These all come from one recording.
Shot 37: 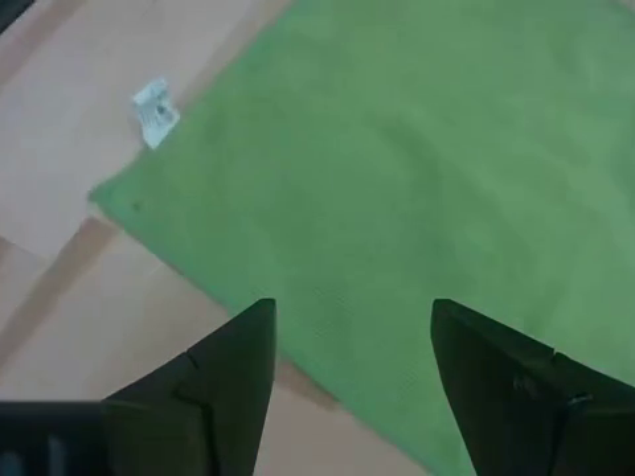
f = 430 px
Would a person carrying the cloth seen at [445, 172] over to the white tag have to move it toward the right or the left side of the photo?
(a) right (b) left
(b) left
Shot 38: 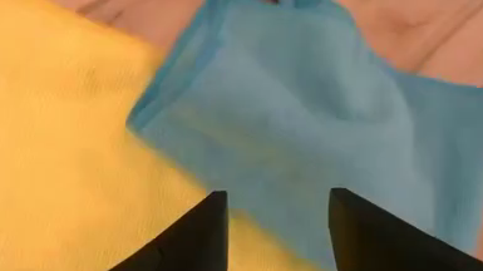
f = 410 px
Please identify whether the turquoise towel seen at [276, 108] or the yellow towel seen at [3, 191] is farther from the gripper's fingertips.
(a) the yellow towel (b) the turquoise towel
(a) the yellow towel
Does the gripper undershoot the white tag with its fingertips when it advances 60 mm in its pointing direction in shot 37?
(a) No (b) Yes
(b) Yes
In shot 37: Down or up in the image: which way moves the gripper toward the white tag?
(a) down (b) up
(b) up
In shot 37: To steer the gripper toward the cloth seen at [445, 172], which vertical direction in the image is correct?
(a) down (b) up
(b) up
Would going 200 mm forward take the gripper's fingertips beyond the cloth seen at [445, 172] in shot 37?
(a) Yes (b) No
(a) Yes
